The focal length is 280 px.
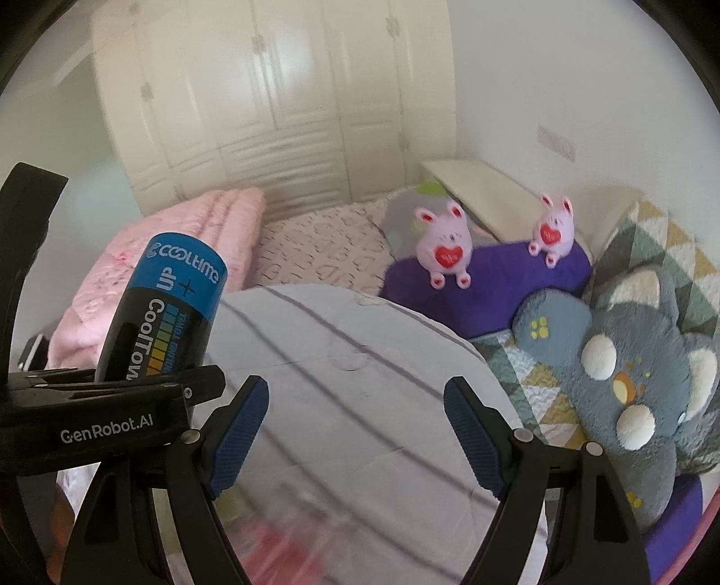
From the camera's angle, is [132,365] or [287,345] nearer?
[132,365]

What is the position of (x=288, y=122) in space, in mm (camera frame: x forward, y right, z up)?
(1412, -411, 1158)

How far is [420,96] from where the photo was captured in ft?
4.467

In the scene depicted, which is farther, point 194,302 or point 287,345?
point 287,345

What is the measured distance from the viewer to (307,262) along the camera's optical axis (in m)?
1.139

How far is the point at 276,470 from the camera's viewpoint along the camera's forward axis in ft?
0.684

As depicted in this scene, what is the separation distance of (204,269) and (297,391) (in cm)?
16.1

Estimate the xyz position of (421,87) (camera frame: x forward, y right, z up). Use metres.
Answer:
(1.312, 0.427, 1.411)

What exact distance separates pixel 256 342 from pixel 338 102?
1.674m

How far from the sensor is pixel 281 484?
199 mm

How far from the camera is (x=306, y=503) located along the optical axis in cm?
18.6

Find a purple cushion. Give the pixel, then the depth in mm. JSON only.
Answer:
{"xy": [495, 287], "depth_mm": 555}

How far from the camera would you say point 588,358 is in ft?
1.394

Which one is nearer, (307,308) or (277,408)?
(277,408)

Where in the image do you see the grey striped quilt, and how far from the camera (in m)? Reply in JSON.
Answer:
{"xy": [342, 405], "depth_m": 0.248}

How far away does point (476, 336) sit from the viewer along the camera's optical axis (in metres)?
0.648

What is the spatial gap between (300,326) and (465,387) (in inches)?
9.64

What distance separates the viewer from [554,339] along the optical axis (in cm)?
50.5

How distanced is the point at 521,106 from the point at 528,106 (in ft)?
0.199
